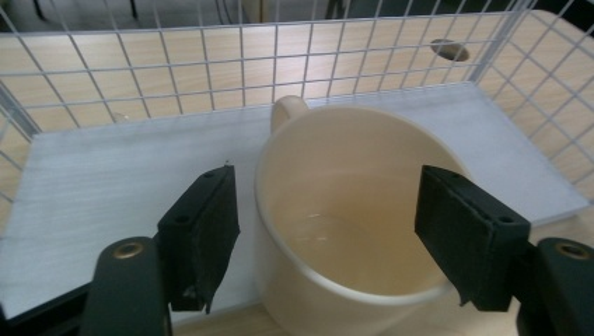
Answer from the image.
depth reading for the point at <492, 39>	28 cm
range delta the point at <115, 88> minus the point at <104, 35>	-5 cm
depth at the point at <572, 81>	36 cm
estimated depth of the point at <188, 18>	142 cm
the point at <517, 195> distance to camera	23 cm
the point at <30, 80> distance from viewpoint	27 cm
